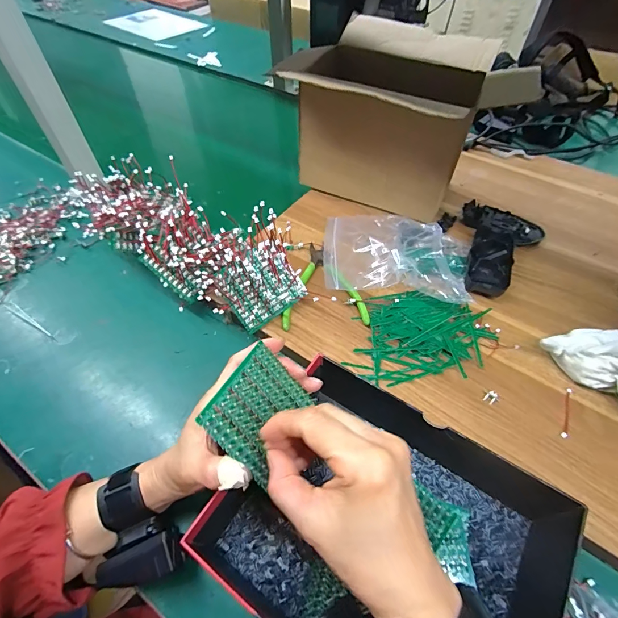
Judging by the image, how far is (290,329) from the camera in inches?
17.22

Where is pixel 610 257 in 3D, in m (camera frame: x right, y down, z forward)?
(0.417, -0.071, 0.500)

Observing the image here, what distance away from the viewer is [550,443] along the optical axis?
35.5 centimetres

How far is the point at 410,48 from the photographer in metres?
0.523

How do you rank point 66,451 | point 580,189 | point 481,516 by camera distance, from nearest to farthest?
1. point 481,516
2. point 66,451
3. point 580,189

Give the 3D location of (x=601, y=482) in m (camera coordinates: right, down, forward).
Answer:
(0.271, 0.161, 0.335)

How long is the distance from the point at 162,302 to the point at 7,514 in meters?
0.271

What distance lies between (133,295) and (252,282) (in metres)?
0.195

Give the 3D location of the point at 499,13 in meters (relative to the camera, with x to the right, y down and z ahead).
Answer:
(0.918, -1.426, 1.747)

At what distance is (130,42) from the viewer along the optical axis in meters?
1.161

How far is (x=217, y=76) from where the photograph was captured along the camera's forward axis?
100.6cm

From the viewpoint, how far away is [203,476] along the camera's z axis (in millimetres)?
247

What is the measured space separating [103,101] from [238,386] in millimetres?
947

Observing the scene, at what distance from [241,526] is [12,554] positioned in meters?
0.176

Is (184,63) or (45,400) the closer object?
(45,400)

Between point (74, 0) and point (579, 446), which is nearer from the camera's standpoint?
point (579, 446)

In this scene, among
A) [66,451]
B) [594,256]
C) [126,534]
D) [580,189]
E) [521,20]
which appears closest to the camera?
[126,534]

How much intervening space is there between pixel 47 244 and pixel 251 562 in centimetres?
54.1

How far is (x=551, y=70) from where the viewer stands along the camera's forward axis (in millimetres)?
766

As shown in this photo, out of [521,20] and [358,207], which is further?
[521,20]

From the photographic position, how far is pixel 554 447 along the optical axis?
0.353 m

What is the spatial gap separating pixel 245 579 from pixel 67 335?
36.1cm

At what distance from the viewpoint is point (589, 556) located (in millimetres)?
323
